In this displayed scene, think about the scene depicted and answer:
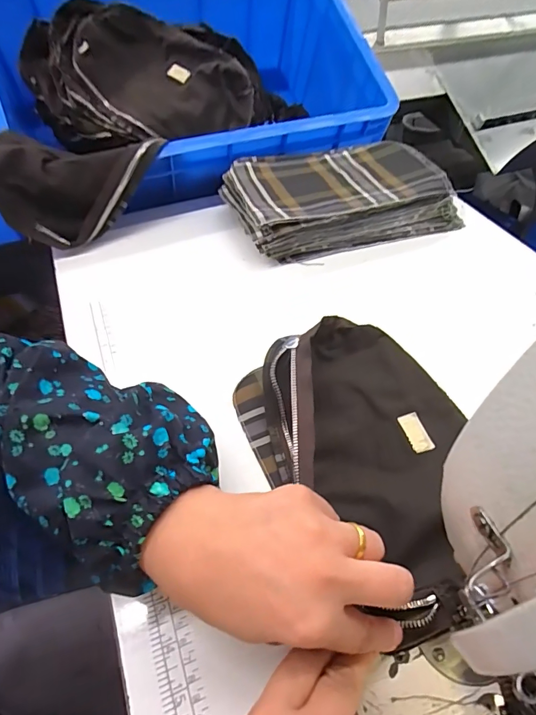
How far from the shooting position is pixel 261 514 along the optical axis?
20.4 cm

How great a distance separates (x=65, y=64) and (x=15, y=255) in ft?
0.868

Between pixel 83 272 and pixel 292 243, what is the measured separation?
0.838 feet

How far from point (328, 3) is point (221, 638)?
879 mm

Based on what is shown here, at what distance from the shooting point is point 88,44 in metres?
0.635

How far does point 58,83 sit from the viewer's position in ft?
2.008

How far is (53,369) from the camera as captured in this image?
0.293 meters

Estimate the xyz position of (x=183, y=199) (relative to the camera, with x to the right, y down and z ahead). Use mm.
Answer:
(-115, -215, 620)

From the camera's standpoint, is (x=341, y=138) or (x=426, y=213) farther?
(x=341, y=138)

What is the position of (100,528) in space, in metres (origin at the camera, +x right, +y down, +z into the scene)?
(-0.086, 0.090, 0.207)

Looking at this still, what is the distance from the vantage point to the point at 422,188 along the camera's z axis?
52.6 cm

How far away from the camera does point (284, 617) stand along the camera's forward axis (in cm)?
17.4

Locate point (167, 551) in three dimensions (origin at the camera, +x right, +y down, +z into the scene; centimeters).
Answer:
(-5.1, 10.1, 20.2)

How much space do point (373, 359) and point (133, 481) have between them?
0.234 m

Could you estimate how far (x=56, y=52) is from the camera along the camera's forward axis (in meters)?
0.625

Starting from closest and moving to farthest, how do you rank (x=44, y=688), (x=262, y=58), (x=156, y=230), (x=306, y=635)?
(x=306, y=635), (x=44, y=688), (x=156, y=230), (x=262, y=58)

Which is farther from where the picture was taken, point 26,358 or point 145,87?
point 145,87

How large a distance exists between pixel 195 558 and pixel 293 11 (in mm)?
920

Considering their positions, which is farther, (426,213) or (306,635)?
(426,213)

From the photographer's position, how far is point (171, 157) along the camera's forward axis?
561 millimetres

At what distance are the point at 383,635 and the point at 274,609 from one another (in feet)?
0.264

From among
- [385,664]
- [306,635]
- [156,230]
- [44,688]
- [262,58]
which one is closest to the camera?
[306,635]

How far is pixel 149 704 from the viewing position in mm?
212
